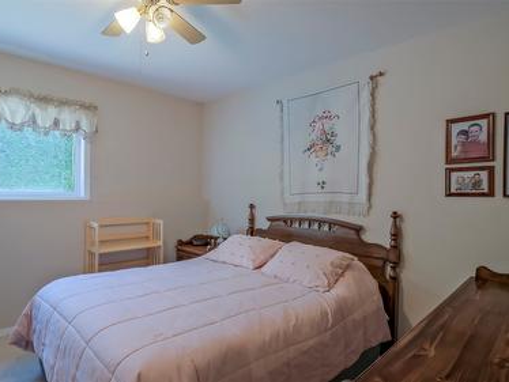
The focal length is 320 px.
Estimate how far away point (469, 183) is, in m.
2.062
